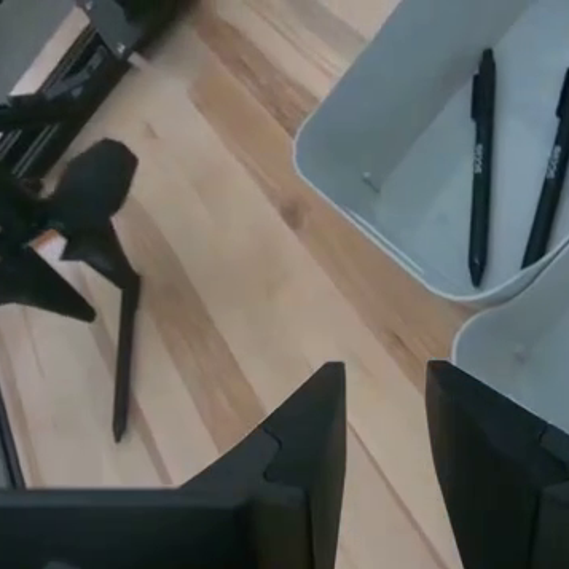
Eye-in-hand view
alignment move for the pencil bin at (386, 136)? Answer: You'd go 1.9 cm to the right and 3.3 cm up.
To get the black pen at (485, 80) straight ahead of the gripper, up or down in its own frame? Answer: In the end effector's frame, pointing straight at the black pen at (485, 80) requires the gripper to move up.
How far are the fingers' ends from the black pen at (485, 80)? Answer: 25.3 cm.
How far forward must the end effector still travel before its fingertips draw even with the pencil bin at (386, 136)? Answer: Something like 22.2 cm.
